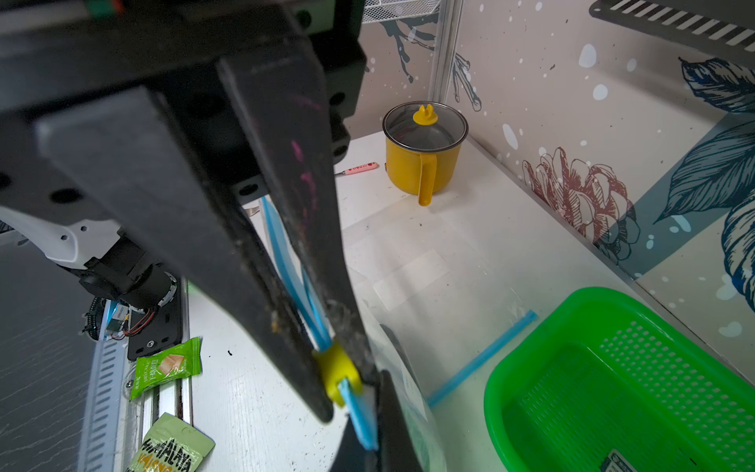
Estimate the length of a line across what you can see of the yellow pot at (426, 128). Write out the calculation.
Actual size ≈ 14.7 cm
Edge pixels: (386, 138), (455, 163)
Apparent size = sqrt((455 - 386)^2 + (163 - 138)^2) = 73 px
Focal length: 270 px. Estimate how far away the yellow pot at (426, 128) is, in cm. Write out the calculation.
Depth = focal length * actual size / apparent size = 270 * 14.7 / 73 = 54.4 cm
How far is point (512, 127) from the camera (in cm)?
63.1
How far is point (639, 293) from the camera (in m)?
0.472
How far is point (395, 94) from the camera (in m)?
0.763
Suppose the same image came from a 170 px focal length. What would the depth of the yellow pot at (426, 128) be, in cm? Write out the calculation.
Depth = focal length * actual size / apparent size = 170 * 14.7 / 73 = 34.2 cm
